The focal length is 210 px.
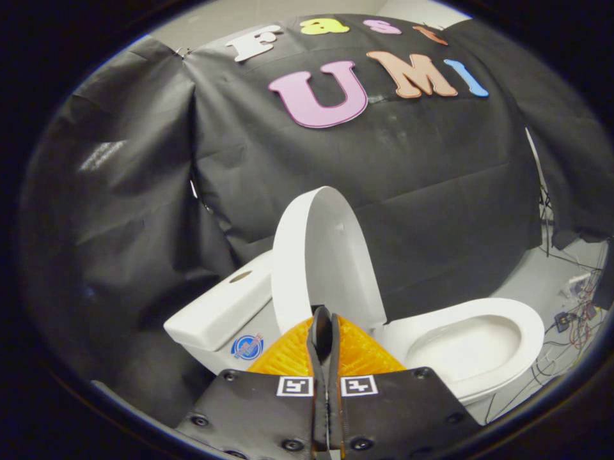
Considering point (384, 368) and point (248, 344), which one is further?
point (248, 344)

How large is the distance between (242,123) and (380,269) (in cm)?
74.4

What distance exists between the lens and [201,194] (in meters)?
0.64

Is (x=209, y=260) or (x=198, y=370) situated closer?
(x=198, y=370)

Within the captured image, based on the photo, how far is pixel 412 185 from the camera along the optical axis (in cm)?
59.6

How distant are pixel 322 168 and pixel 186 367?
677 millimetres

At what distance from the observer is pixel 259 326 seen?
9.19 inches

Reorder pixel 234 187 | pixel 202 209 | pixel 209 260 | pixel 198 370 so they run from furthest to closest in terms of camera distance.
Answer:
pixel 234 187 > pixel 202 209 > pixel 209 260 > pixel 198 370

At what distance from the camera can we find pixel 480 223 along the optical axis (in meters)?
0.59

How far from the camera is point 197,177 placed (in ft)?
2.08

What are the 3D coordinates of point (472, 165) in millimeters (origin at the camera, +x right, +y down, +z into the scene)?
(589, -285, 553)

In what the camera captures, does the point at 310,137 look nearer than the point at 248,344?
No

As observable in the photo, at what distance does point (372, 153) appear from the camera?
592 mm

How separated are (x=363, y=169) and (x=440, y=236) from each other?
370 millimetres

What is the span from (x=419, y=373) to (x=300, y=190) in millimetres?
617

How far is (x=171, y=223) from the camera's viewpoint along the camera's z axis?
44.1cm

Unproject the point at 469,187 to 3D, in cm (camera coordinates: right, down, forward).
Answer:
(57.0, -18.5, 57.1)

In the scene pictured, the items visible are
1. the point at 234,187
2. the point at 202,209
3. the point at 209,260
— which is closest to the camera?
the point at 209,260

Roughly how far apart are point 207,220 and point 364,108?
0.63 meters

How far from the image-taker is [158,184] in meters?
0.44

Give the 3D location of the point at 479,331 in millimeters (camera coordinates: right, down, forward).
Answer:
(376, 260, 291)

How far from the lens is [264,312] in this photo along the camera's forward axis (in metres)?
0.25

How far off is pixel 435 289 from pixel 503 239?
1.342ft
